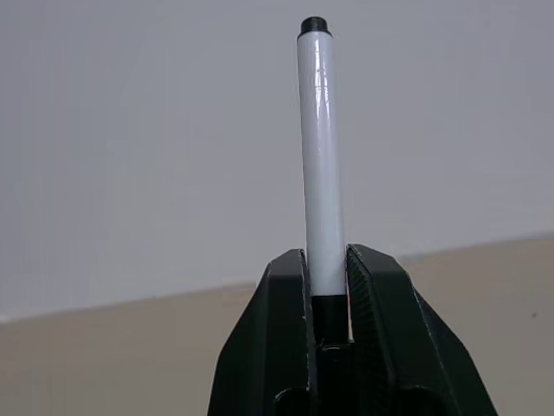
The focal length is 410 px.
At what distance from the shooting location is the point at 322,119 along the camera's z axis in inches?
3.87

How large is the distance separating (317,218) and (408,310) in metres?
0.033

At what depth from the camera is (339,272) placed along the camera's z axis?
9.1cm

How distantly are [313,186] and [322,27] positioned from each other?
4.0cm

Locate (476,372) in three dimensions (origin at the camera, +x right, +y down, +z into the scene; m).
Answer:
(0.030, 0.025, 0.060)

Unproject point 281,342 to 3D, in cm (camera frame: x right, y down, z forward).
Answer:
(0.1, 2.1, 6.4)

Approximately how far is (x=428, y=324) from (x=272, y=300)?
26mm

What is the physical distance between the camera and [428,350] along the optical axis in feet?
0.200

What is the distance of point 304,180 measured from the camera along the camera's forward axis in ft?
0.326

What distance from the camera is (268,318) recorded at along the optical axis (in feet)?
0.224

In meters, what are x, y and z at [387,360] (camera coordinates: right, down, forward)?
(0.016, 0.022, 0.059)

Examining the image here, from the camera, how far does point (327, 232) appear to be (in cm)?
9.3

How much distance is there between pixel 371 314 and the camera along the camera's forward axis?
0.067m

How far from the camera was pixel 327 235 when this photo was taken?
0.093 meters

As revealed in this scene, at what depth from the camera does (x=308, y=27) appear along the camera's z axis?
0.335ft
